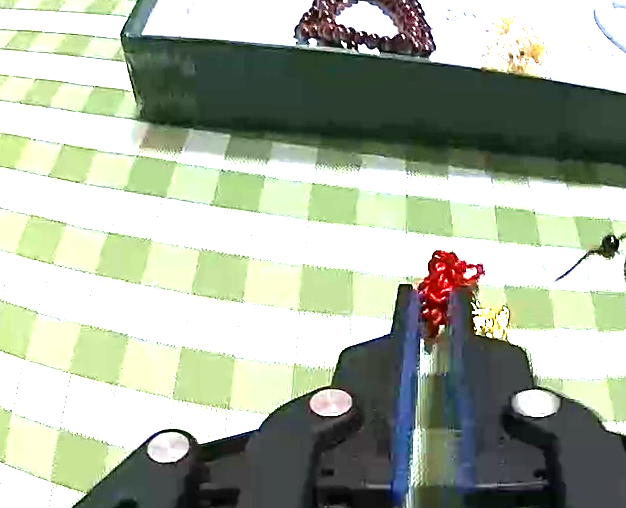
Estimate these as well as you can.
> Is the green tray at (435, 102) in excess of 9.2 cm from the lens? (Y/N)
Y
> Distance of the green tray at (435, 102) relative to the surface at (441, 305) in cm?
6.2 cm
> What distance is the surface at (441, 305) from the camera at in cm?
13.1 cm
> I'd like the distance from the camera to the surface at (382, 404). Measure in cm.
8.1 cm
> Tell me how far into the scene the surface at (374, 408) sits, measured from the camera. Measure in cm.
8.0 cm
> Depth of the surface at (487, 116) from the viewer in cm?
15.3 cm
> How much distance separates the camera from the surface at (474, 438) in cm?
7.3 cm
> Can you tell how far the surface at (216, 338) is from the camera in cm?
13.1 cm
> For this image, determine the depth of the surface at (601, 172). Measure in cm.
16.8 cm
